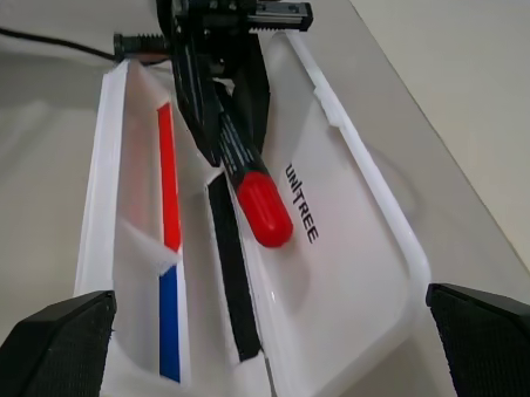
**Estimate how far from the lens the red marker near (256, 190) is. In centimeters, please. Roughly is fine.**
19 cm

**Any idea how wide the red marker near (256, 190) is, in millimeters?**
15 mm

